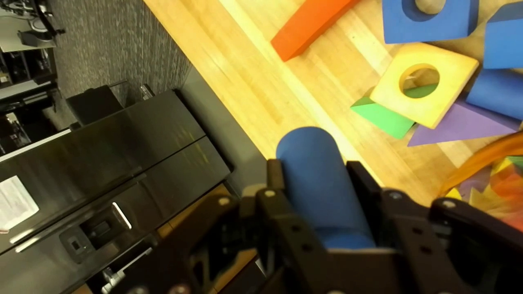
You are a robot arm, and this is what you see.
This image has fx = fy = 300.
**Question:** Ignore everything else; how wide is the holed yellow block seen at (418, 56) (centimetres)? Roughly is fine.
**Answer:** About 8 centimeters.

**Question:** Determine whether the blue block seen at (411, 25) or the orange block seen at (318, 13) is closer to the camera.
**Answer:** The blue block.

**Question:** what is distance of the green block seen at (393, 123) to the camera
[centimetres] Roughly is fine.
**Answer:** About 36 centimeters.

